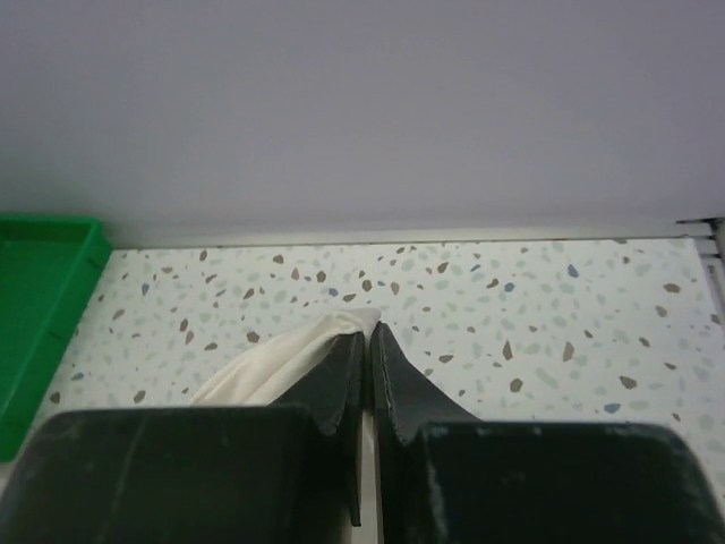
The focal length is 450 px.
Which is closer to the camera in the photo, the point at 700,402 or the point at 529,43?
the point at 529,43

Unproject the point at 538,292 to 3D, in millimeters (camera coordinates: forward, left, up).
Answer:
(600, -225, -19)

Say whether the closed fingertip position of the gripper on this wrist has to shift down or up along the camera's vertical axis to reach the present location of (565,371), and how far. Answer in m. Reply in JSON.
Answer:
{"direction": "down", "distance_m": 0.096}

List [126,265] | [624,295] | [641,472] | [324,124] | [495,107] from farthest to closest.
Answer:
[126,265] > [624,295] > [324,124] > [495,107] > [641,472]

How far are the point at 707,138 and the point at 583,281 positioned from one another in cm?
21.2

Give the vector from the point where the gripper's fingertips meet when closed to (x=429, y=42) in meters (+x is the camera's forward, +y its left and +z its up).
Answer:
(0.266, -0.056, 0.240)

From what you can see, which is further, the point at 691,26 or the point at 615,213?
the point at 615,213

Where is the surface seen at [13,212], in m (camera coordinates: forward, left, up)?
(0.722, 0.588, 0.109)

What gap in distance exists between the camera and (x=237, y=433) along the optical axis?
1.30 inches

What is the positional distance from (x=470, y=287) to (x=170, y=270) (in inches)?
18.25

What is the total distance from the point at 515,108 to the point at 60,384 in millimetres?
708

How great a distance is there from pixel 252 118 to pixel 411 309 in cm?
31.6

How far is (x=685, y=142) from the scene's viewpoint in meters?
0.499

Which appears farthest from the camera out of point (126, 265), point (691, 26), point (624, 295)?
point (126, 265)

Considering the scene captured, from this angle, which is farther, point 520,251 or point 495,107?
point 520,251

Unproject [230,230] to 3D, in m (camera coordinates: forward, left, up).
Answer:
(0.711, 0.225, 0.077)

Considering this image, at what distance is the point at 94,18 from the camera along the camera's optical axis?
41.6cm

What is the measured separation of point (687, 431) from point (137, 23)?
71.7 centimetres

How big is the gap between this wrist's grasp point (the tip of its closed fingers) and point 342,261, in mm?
520

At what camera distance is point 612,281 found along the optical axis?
0.594 m

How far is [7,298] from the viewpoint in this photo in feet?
2.356

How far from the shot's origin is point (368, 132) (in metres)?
0.519

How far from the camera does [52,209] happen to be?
70.7 centimetres

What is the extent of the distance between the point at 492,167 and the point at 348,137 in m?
0.183

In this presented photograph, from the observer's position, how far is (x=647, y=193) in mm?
580

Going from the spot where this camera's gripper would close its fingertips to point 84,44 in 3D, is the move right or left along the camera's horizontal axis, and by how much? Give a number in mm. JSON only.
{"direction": "left", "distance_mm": 287}

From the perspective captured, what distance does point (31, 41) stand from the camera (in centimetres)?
44.3
